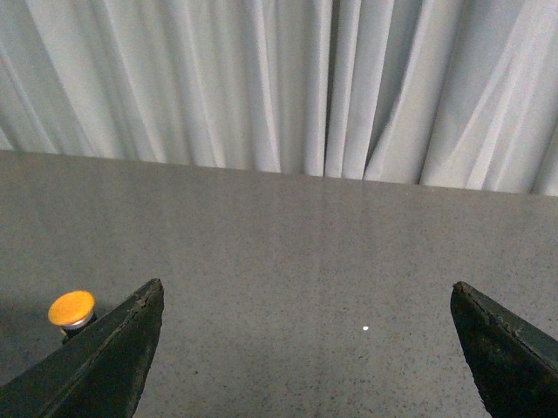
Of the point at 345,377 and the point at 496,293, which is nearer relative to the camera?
the point at 345,377

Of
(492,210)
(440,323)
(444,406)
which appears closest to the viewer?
(444,406)

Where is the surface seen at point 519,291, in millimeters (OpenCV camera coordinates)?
(289, 94, 413)

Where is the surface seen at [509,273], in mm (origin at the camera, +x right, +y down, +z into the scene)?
(294, 78, 439)

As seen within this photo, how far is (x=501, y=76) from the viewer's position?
1.580 ft

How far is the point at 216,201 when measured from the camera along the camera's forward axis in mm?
619

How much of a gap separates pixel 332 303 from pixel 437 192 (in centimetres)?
33.8

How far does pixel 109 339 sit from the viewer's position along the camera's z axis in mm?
72

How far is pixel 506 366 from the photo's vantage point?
77 millimetres

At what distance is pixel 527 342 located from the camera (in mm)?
72

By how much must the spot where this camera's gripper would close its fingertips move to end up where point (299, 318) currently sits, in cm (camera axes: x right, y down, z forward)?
(1.5, 9.6, 29.1)

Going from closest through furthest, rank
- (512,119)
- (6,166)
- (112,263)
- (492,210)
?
(112,263) → (512,119) → (492,210) → (6,166)

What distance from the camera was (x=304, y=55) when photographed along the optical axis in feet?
1.87

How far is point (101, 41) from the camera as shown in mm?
654

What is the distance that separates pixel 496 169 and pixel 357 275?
341 mm

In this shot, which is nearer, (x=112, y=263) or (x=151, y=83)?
(x=112, y=263)

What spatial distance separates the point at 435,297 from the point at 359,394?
0.16m

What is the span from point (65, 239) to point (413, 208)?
1.828 feet

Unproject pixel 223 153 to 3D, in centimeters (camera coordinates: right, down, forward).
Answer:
(-11.7, -12.5, 73.0)

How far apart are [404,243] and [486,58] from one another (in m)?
0.28

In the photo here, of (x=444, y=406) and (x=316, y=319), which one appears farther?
(x=316, y=319)

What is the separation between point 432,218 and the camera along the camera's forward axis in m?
0.55

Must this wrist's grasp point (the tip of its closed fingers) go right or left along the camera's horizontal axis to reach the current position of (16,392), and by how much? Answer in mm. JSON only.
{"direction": "left", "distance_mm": 53}

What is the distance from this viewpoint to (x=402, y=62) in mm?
518

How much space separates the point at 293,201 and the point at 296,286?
20.9cm

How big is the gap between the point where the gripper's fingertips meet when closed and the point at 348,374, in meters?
0.27

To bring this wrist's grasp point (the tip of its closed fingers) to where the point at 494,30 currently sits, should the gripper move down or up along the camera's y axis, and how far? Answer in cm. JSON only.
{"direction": "up", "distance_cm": 26.5}
